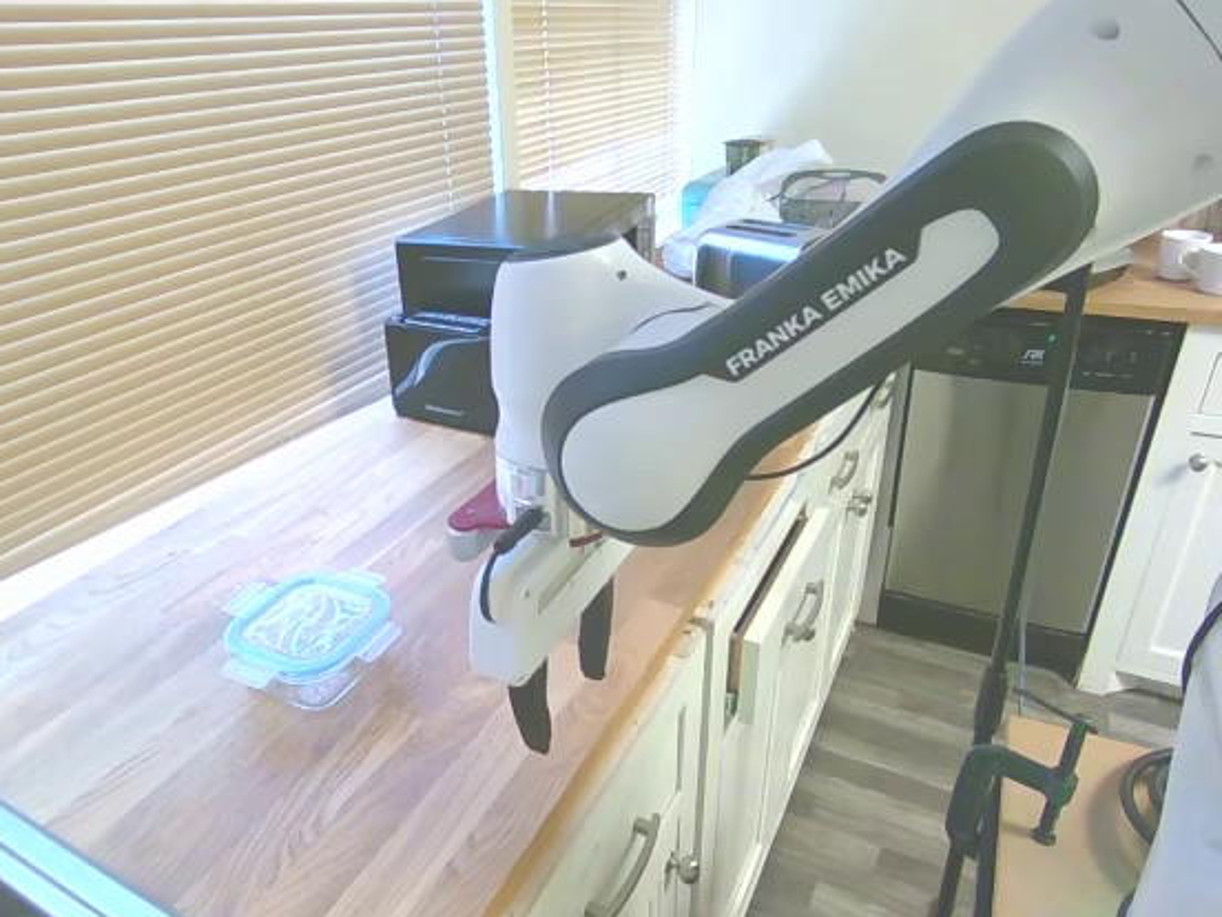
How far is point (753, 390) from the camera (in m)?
0.378
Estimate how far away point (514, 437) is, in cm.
53.7
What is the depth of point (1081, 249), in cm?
33.8
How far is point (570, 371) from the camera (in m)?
0.501
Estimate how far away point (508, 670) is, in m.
0.530
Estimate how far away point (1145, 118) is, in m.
0.322
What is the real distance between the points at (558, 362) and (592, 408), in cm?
9.8
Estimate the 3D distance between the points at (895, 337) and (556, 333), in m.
0.192
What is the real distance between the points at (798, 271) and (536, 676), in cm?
32.5
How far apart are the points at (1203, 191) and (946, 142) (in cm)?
9.9
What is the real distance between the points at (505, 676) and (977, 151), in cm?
36.8
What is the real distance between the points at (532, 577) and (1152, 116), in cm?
36.1
